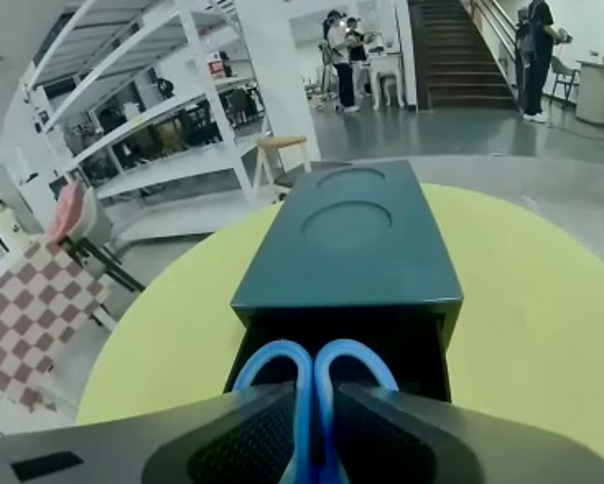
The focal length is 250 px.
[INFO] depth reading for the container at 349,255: 18 cm
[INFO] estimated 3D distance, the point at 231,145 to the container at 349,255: 134 cm
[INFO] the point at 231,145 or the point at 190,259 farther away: the point at 231,145
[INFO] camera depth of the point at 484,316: 18 cm
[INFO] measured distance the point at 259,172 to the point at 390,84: 287 cm
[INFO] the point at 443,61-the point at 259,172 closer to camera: the point at 259,172
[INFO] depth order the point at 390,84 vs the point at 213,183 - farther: the point at 390,84
